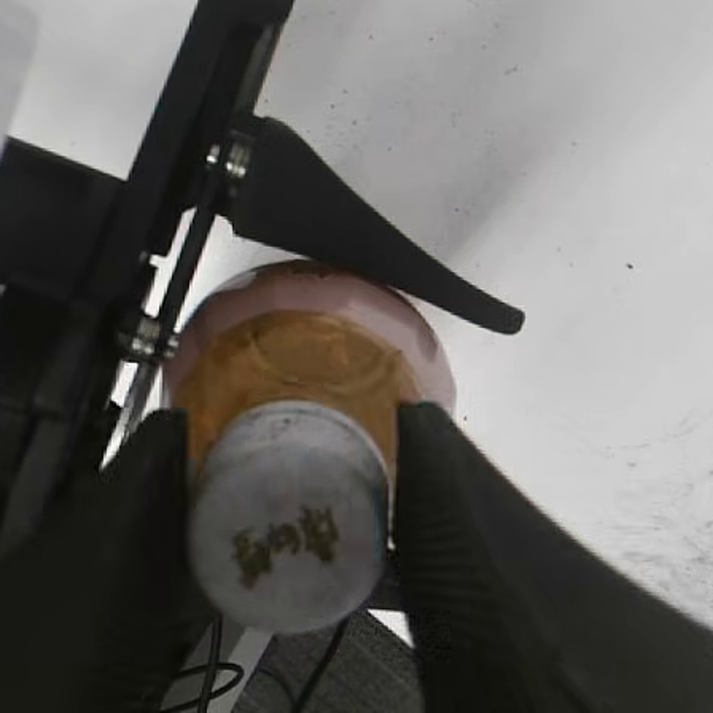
Question: Determine how far the end effector tips are from the cap seen at x=290, y=537. Tell me briefly.
Answer: Around 0.017 meters, I'd say.

